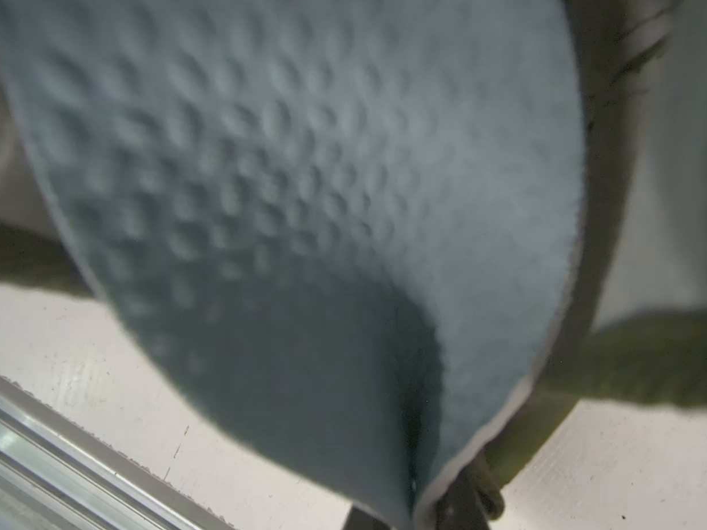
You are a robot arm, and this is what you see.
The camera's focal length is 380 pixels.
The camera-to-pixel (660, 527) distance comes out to 16.3cm.
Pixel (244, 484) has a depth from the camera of 21.0cm.
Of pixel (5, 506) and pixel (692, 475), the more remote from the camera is pixel (5, 506).
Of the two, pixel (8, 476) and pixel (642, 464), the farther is pixel (8, 476).
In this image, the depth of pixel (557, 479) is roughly 16.8cm.
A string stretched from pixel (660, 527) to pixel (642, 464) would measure 3.2cm.
